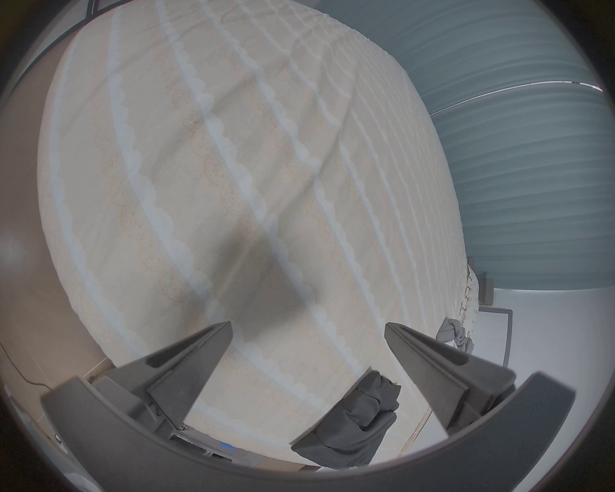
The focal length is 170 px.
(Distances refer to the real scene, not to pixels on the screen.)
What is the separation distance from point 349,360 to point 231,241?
0.724ft

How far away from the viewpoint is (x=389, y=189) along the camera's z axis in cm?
26.9

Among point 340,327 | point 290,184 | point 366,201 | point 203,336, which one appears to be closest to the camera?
point 203,336

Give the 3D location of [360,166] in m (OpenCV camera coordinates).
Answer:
(0.079, -0.118, 0.225)

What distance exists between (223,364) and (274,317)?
6.3 centimetres

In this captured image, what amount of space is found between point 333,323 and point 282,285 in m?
0.086

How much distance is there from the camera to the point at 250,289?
0.446 feet

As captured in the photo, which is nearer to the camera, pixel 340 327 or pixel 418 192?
pixel 340 327

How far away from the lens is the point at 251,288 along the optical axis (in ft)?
0.448

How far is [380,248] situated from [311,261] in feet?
0.428

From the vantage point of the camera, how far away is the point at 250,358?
0.130 metres

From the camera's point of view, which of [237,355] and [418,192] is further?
[418,192]

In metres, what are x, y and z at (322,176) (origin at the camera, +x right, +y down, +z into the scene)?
(0.018, -0.081, 0.184)

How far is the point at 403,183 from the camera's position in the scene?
0.307m

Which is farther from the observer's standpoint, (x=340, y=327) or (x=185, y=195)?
(x=340, y=327)

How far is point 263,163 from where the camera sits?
0.145 metres

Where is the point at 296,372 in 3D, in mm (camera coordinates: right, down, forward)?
(-12, 140, 157)

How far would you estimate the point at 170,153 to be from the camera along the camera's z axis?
0.099m

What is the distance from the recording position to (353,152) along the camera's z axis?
0.217 m

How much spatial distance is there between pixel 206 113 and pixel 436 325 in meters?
0.772

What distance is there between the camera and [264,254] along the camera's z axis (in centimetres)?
14.5

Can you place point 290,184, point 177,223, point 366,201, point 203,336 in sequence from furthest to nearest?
1. point 366,201
2. point 290,184
3. point 177,223
4. point 203,336

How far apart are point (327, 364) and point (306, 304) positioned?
0.308ft
